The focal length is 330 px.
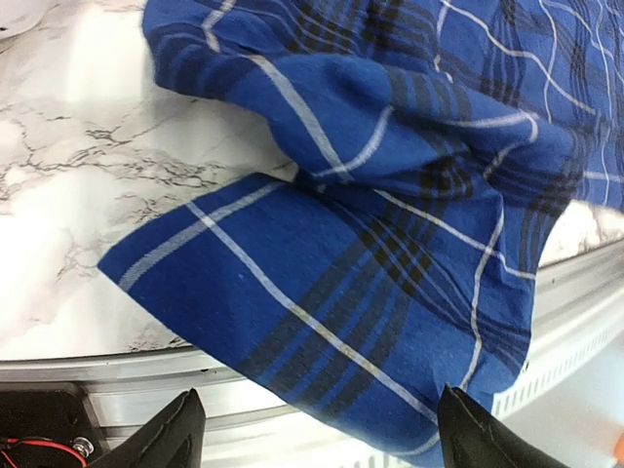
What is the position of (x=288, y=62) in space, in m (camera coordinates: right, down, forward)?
(-0.008, -0.049, 0.081)

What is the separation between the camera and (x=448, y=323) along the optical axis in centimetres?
12.3

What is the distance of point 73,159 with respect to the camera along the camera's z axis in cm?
12.3

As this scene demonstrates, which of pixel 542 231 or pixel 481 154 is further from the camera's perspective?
pixel 542 231

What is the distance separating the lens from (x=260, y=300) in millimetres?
109

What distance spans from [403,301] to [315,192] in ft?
0.20

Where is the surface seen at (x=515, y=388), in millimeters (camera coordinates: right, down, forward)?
(168, 126, 226)

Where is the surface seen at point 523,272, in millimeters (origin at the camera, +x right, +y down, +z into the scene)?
(124, 19, 172)

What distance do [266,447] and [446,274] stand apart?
0.449 feet

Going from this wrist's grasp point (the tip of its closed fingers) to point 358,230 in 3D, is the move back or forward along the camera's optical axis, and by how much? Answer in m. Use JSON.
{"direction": "forward", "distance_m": 0.036}

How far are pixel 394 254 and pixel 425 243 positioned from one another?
3.9 cm

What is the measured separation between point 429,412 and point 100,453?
17.2 centimetres

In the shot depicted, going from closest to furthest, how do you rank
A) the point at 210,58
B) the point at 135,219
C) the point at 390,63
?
the point at 210,58 → the point at 135,219 → the point at 390,63

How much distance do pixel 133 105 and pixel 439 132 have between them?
13.8 centimetres

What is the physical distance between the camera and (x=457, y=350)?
0.12 metres

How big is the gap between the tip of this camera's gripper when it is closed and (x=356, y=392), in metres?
0.02

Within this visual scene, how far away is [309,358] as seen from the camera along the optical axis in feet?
0.35

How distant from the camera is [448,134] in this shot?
0.396 ft

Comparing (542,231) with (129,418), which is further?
(542,231)

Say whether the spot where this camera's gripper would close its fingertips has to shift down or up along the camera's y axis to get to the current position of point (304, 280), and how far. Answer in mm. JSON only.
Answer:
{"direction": "up", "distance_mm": 39}

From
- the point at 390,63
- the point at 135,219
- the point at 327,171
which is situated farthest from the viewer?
the point at 390,63

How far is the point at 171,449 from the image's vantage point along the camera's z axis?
0.07 meters

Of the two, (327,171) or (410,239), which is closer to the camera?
(327,171)

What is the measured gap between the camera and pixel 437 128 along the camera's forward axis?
0.12 m

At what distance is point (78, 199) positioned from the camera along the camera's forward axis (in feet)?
0.41

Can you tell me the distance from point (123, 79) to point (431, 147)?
0.14 meters

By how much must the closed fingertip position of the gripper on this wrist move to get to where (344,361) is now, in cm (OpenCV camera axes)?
(0.8, -1.2, 1.4)
